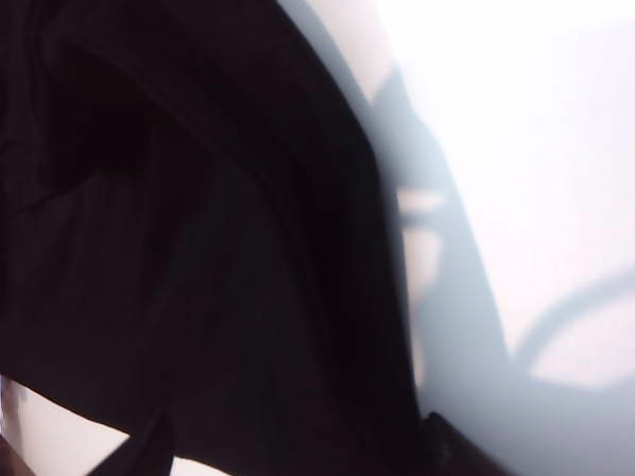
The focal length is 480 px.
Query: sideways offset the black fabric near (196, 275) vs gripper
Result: 4.0 cm left
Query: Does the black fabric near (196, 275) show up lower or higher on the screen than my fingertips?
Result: higher
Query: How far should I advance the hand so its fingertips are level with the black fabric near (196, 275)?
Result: about 6.2 cm
